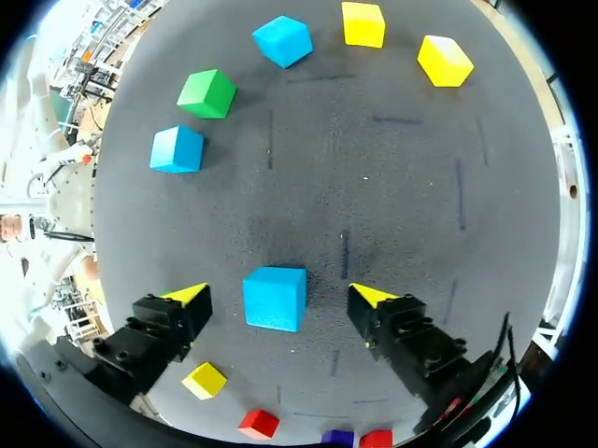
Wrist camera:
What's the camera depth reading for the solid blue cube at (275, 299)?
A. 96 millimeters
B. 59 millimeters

A.

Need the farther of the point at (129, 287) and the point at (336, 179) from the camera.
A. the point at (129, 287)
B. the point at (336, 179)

A.

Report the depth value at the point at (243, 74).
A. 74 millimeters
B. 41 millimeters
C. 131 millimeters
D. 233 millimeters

C.

